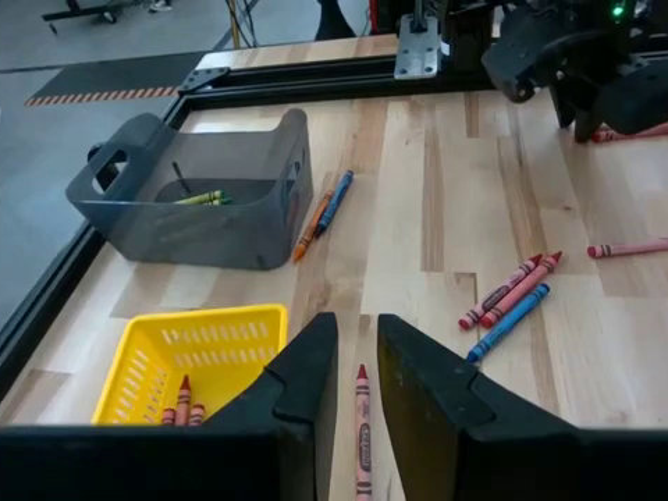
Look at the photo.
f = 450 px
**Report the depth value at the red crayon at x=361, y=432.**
Approximately 11.2 inches

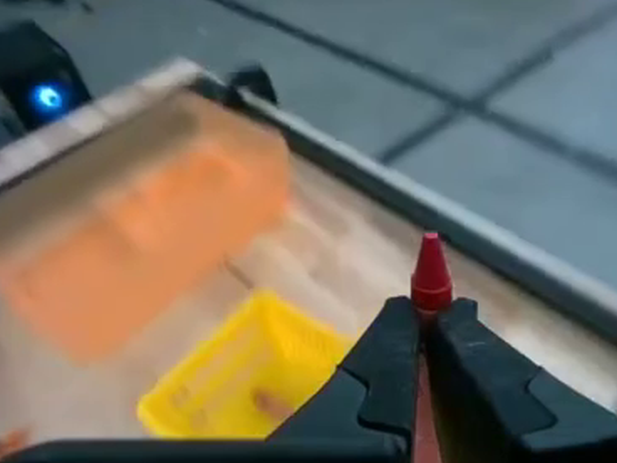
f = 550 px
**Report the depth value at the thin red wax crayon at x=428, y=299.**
Approximately 3.8 inches

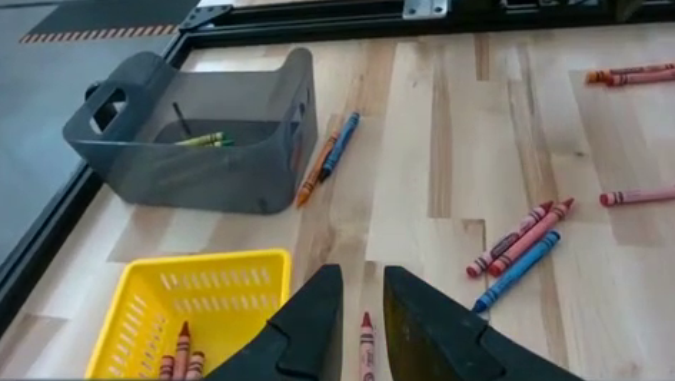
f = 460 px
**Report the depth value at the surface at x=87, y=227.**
Approximately 16.3 inches

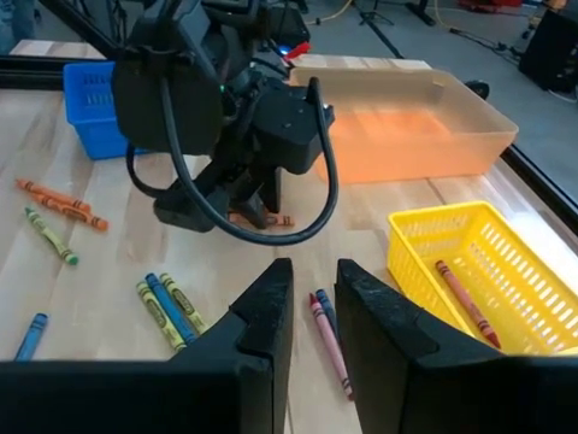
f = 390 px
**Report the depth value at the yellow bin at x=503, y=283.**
Approximately 14.0 inches

